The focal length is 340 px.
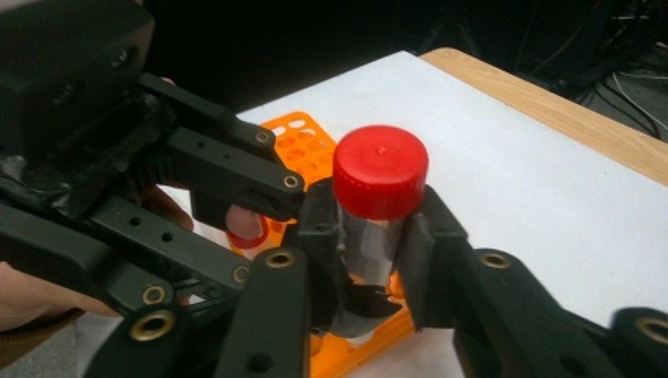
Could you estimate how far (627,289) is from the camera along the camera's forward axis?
0.832 feet

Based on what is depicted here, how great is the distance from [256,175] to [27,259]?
0.07 meters

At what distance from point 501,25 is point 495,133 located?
1226mm

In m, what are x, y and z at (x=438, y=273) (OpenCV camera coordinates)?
(0.022, 0.018, 0.073)

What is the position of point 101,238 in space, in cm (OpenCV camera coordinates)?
(-7.0, 1.5, 10.3)

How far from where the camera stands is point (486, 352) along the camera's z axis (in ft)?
0.21

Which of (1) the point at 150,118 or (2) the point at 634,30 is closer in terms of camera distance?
(1) the point at 150,118

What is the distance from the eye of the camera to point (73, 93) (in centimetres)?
10.0

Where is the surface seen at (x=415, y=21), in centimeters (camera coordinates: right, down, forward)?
(34.9, -71.5, 145.7)

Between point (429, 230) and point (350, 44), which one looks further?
point (350, 44)

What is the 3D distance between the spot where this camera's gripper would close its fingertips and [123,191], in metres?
0.08

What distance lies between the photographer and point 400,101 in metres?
0.45

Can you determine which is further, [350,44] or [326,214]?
[350,44]

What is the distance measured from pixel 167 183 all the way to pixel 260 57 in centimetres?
96.4

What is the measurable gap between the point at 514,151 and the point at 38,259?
0.39m

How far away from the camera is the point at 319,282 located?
7.9cm

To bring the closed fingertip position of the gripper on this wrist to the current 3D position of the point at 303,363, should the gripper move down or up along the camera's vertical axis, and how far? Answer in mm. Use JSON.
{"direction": "down", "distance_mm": 16}

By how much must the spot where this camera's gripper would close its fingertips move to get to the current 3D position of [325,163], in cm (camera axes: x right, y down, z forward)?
(-1.6, -3.0, 19.8)

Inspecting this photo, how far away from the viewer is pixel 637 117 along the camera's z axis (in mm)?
1347

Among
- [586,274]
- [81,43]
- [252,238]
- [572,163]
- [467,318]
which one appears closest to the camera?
[467,318]

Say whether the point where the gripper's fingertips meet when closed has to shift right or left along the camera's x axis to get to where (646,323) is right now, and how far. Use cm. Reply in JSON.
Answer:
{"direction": "right", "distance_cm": 4.2}

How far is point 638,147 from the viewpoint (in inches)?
15.05

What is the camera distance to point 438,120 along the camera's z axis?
0.41 m

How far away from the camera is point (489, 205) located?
31.9 cm

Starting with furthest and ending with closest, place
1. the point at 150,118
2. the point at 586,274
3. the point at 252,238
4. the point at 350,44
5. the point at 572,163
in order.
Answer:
the point at 350,44
the point at 572,163
the point at 586,274
the point at 252,238
the point at 150,118

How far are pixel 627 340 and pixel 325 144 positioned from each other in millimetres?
287

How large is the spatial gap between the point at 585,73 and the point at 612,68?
21.0 cm
